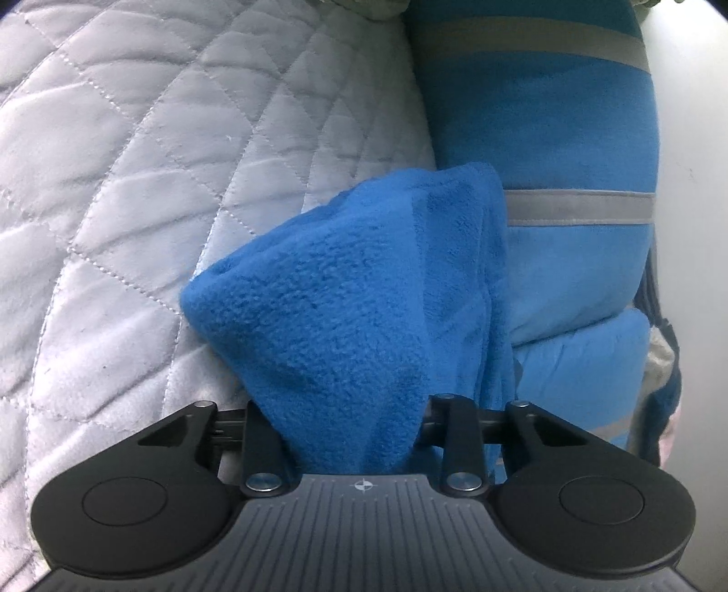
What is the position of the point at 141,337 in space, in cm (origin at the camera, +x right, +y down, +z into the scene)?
(-6.4, 0.9, 8.2)

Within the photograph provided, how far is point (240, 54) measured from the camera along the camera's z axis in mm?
111

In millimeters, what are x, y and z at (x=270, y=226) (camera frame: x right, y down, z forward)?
(-39, -33, 136)

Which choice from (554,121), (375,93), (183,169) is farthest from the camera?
(554,121)

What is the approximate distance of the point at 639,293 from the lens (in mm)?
435

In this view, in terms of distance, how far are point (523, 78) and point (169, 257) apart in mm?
352

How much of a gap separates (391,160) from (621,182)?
0.931 ft

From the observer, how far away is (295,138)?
15.0cm

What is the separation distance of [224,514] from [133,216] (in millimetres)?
82

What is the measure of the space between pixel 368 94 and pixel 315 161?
10.5 cm

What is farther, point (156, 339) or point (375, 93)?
point (375, 93)

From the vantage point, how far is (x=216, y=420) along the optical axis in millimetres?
87

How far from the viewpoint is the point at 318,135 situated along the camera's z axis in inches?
6.63

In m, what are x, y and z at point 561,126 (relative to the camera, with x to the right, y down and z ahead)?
(0.209, -0.188, 0.272)

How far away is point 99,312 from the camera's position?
0.229ft

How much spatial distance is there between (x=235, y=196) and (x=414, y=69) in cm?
30.2

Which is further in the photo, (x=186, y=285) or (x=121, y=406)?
(x=186, y=285)

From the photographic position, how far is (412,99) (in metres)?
0.296

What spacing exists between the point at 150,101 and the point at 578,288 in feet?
1.428

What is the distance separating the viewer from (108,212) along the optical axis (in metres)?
0.071

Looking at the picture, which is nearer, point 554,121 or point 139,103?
point 139,103

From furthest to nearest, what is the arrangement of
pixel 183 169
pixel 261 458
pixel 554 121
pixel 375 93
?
pixel 554 121, pixel 375 93, pixel 183 169, pixel 261 458

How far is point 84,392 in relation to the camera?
0.063 metres
